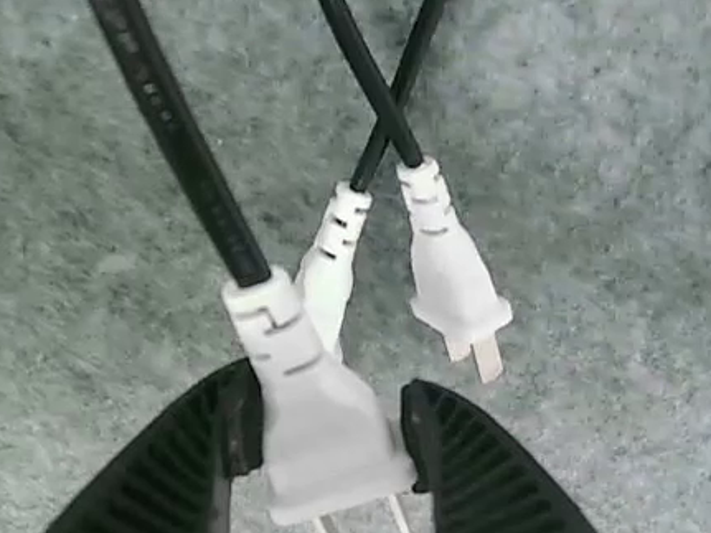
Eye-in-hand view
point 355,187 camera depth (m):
0.165
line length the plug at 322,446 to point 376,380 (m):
0.072
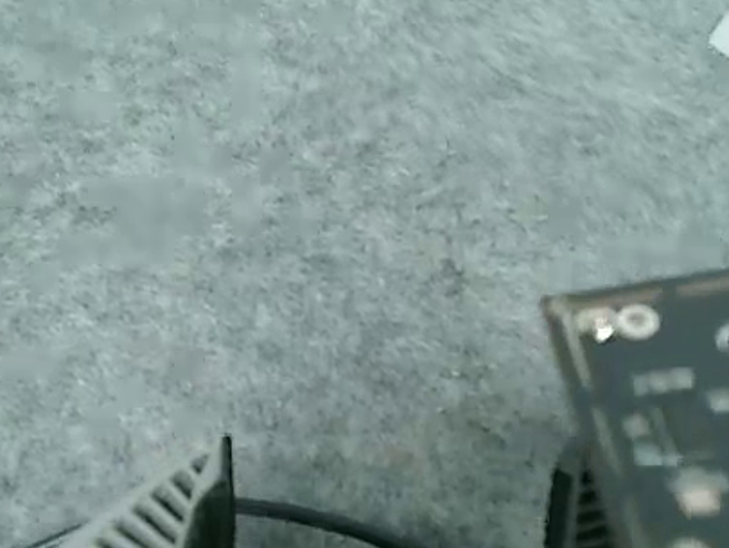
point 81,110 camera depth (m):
0.233
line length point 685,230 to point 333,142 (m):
0.121
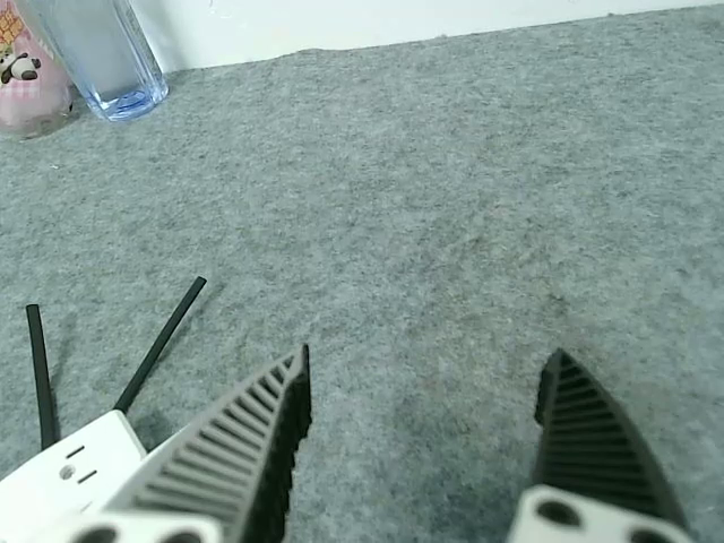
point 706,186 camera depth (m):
0.264
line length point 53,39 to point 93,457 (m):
0.305
